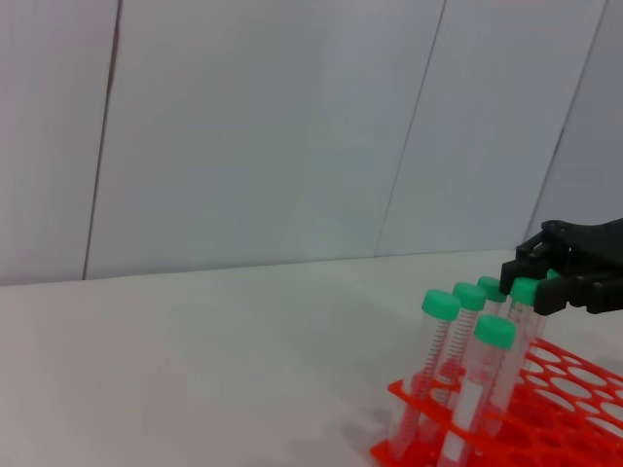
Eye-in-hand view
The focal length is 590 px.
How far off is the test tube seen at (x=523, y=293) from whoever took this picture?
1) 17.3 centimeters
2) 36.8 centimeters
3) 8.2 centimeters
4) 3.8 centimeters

2

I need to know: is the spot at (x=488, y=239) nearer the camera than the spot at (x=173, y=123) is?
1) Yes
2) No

2

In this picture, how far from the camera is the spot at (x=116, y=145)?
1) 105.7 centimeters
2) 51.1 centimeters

2

